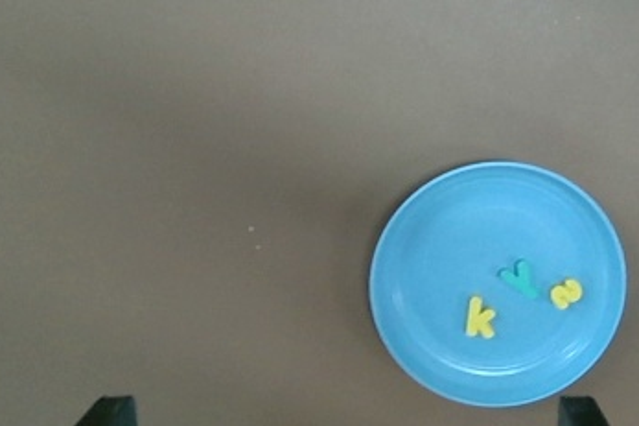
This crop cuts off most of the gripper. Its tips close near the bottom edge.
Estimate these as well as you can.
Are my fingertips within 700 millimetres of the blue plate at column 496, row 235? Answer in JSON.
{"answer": true}
